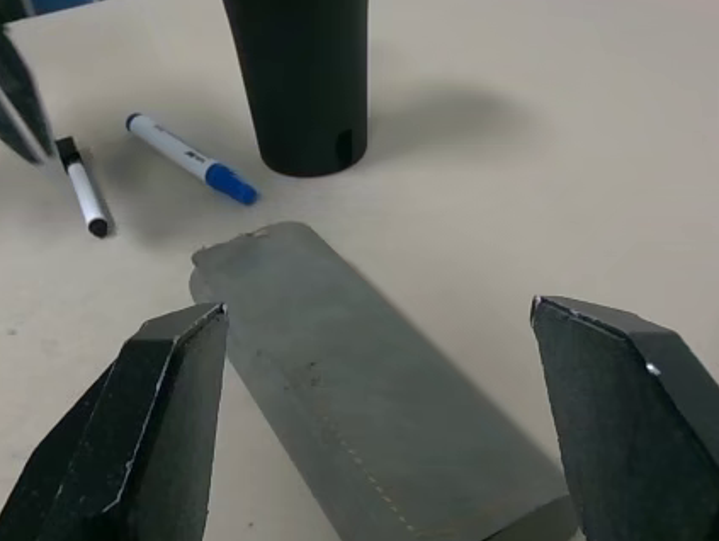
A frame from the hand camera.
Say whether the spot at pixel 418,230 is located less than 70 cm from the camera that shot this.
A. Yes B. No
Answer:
A
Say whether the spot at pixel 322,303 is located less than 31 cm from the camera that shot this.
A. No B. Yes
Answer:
B
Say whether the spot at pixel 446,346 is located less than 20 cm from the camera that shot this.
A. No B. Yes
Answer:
A
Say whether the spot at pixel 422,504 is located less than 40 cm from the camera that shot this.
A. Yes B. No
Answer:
A
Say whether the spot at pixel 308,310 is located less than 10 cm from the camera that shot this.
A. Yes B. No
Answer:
B
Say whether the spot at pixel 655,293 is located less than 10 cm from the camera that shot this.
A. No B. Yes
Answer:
A
